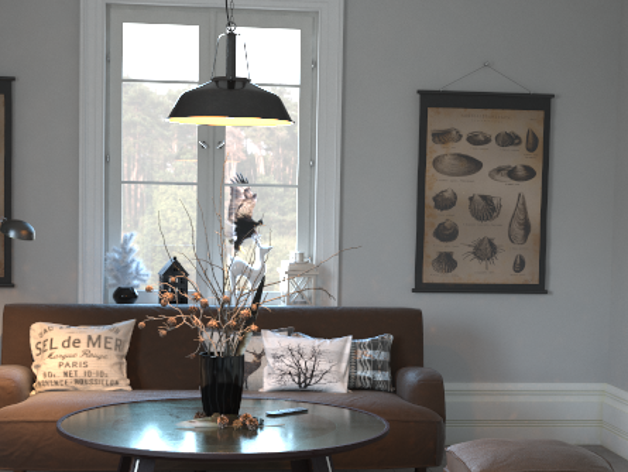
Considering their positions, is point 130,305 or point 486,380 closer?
point 130,305

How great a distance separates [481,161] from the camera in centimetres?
709

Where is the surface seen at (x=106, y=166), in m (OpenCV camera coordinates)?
(-1.15, -0.38, 6.97)

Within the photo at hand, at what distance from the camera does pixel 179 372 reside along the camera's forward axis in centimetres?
632

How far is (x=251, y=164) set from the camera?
7.04m

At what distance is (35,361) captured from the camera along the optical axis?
6152mm

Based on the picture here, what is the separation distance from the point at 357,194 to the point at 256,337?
1.24 meters

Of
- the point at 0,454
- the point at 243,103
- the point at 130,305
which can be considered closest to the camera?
the point at 243,103

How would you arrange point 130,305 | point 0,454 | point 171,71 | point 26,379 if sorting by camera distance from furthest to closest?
point 171,71
point 130,305
point 26,379
point 0,454

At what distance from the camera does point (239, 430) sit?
4.74 meters

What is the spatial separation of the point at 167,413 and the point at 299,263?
192 cm

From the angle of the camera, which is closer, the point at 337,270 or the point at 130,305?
the point at 130,305

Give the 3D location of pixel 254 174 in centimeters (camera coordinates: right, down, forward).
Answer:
(-33, -34, 704)

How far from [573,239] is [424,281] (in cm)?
91

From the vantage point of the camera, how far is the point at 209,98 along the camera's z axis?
4690 millimetres

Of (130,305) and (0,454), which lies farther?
(130,305)

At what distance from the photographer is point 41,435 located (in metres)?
5.58

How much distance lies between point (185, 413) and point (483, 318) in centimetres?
254

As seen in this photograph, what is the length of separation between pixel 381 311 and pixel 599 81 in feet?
6.34

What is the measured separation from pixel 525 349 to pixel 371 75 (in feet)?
5.89

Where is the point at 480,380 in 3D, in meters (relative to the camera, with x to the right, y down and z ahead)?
(0.96, 0.83, 7.16)

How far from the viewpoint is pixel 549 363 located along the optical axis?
284 inches

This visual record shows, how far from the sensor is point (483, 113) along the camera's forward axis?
708 centimetres
